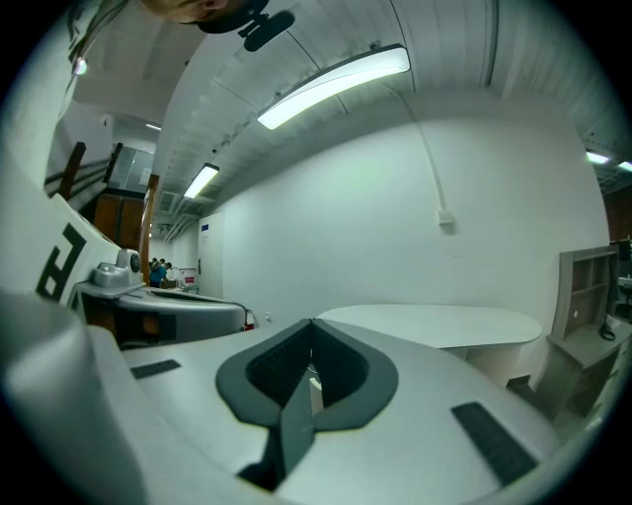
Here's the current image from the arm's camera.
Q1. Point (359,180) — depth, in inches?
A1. 44.7 inches from the camera.

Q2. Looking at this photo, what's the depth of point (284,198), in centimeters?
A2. Looks like 159.7 centimeters.

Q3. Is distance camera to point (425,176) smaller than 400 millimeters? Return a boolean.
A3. False

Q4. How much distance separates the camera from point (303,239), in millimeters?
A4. Maybe 1427 millimeters.

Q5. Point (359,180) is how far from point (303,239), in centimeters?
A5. The distance is about 73.4 centimeters.

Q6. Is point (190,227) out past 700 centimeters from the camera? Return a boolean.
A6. False

